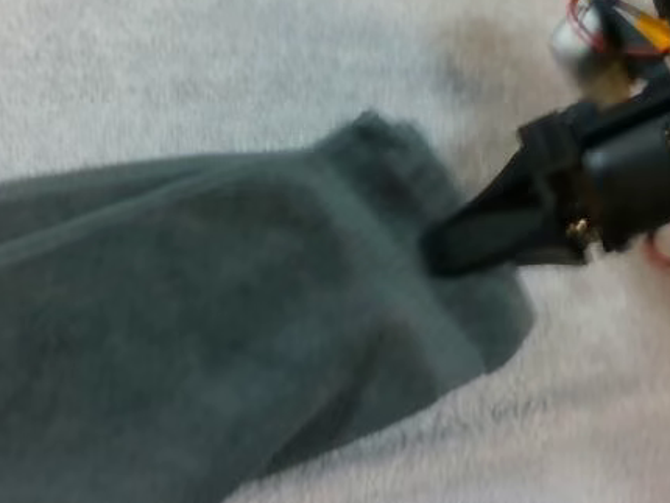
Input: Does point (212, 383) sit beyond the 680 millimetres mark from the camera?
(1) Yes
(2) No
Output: (2)
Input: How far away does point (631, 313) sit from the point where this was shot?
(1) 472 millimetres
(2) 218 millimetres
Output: (1)
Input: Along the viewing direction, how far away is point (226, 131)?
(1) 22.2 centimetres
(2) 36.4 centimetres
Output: (2)
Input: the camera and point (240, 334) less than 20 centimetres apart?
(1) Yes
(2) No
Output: (2)
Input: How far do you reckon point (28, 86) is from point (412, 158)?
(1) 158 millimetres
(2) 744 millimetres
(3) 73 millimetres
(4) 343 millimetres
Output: (1)
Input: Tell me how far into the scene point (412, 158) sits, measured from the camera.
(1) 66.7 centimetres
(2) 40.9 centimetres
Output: (2)
